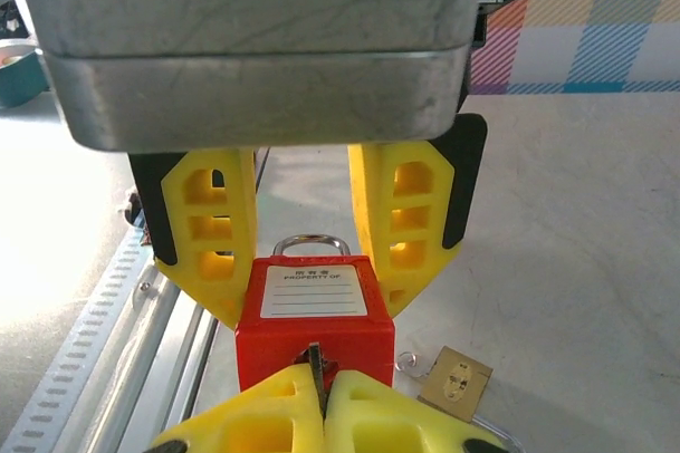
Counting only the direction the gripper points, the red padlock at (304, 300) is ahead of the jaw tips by 2.9cm.
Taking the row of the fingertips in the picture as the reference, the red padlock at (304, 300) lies above it.
